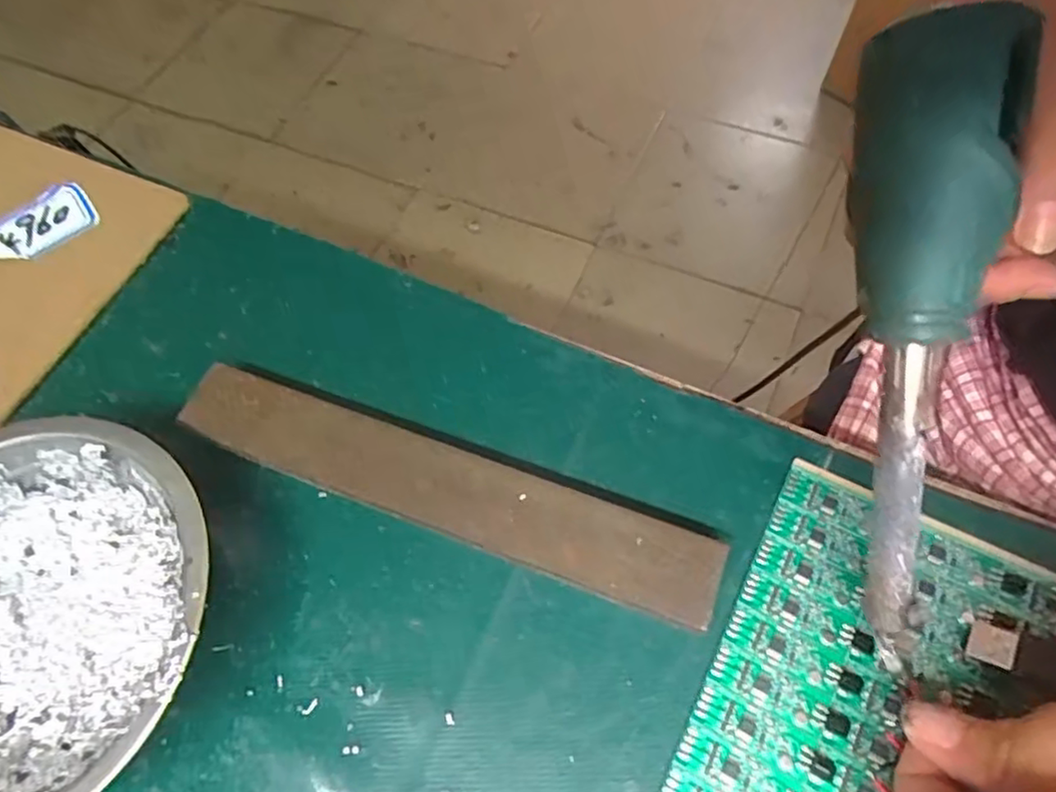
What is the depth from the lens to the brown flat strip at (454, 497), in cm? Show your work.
Edges: (192, 393), (720, 591)
True span parallel to the image plane ~ 20.6 cm
Span in pixels = sqrt((720 - 192)**2 + (591 - 393)**2) = 564 px
Focal length ~ 620 px
Depth = focal length * true span / span in pixels = 620 * 20.6 / 564 = 22.6 cm
